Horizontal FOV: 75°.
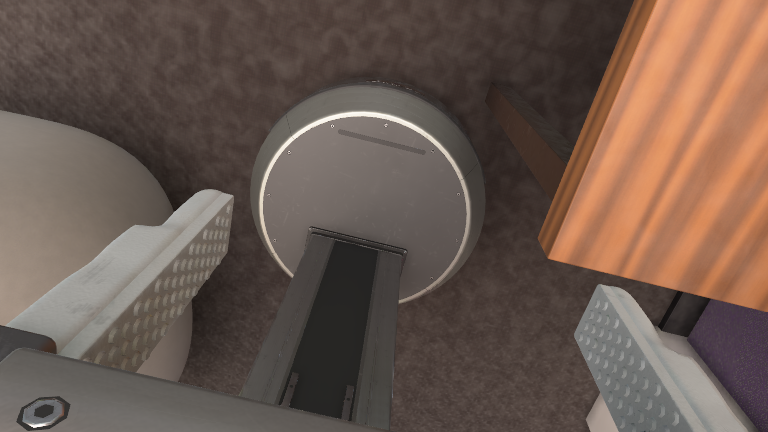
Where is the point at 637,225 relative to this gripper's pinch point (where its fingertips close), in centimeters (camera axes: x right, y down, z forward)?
(24.7, -0.6, 34.9)

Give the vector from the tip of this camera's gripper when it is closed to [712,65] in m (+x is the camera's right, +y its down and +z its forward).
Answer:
(0.281, -0.148, 0.286)

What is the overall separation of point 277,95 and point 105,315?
4.097 feet

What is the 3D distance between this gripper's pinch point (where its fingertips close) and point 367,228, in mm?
973

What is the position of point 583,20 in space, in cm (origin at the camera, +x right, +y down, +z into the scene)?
(46.5, -45.6, 115.9)

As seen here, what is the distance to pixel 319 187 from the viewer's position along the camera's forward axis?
1092mm

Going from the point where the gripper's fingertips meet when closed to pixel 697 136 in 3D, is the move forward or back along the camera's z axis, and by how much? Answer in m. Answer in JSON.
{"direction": "forward", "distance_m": 0.311}

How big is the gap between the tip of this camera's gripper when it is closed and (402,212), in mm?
952

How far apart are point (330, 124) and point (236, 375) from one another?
1019 mm

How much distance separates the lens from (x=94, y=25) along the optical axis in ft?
4.046

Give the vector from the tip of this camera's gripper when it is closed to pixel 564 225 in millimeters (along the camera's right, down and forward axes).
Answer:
(176, -6, 354)

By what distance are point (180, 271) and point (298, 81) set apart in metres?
1.205

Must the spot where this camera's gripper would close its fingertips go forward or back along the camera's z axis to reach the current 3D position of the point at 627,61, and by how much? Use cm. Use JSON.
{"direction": "forward", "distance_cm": 29.5}

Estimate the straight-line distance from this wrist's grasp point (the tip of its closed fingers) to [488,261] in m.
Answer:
1.309

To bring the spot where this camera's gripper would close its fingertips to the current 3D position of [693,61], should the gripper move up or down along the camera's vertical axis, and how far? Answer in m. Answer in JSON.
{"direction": "up", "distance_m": 0.152}

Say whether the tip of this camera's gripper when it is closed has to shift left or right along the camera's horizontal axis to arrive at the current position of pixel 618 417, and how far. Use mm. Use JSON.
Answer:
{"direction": "right", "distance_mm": 49}

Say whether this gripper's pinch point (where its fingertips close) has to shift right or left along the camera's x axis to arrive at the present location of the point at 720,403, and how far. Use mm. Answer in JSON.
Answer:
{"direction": "right", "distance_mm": 65}

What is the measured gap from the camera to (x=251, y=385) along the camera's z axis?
68.2 cm

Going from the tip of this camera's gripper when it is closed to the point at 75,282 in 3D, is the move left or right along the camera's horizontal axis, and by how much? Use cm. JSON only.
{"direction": "left", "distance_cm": 6.6}

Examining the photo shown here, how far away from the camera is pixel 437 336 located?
1.536m
